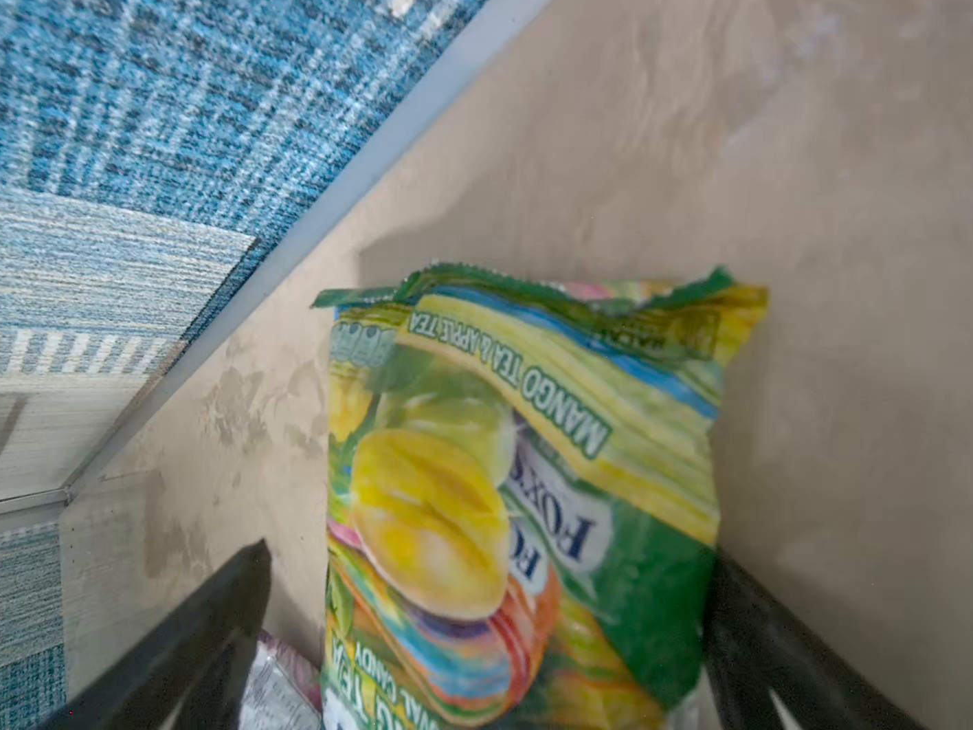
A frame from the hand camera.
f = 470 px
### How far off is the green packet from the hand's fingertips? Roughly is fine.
4 centimetres

